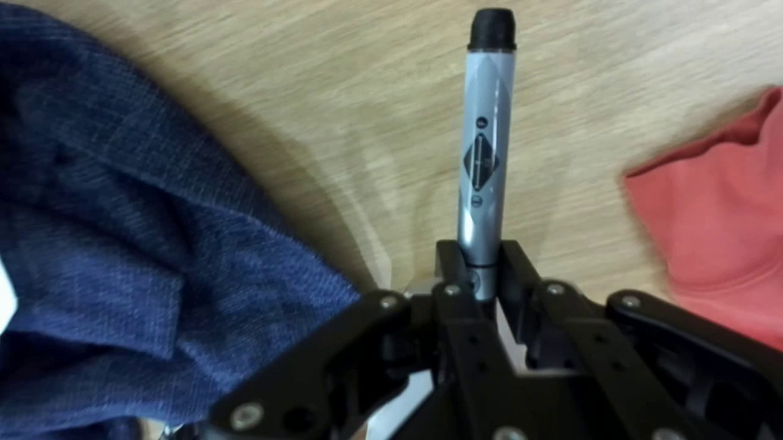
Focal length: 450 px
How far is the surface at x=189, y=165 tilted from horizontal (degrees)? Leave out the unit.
63
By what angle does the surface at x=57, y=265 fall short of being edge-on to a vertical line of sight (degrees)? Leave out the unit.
62
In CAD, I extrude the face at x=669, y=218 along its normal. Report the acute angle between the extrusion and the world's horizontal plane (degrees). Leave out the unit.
63
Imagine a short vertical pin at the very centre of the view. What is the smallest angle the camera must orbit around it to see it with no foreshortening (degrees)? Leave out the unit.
64
